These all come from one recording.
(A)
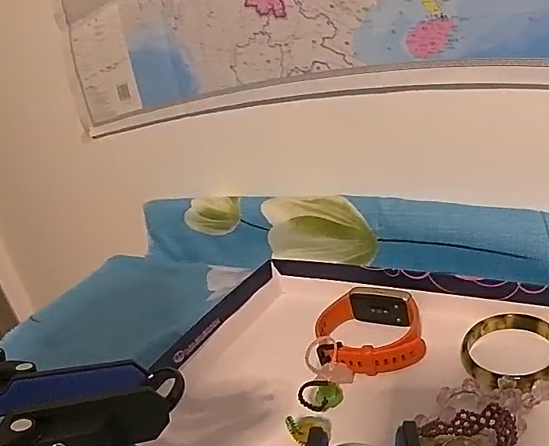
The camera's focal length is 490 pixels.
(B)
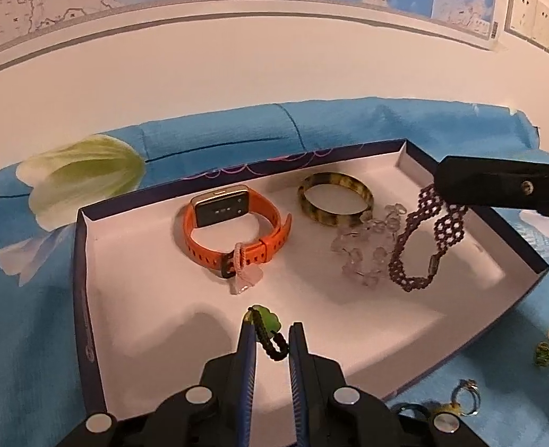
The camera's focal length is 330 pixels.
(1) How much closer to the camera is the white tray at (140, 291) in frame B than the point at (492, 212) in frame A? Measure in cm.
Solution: 14.7
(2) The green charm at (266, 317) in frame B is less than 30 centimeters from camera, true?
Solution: Yes
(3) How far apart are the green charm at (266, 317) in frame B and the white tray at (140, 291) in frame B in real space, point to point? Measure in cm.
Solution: 9.8
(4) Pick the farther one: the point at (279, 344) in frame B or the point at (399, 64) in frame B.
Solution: point at (399, 64) in frame B
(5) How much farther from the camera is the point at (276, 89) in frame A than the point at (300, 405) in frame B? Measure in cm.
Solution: 35.4
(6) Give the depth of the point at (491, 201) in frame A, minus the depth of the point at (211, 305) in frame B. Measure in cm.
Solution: 15.9
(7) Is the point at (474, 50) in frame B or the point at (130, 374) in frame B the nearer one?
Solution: point at (130, 374) in frame B
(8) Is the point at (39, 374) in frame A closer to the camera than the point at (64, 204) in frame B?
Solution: Yes
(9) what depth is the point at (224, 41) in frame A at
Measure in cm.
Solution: 44.2
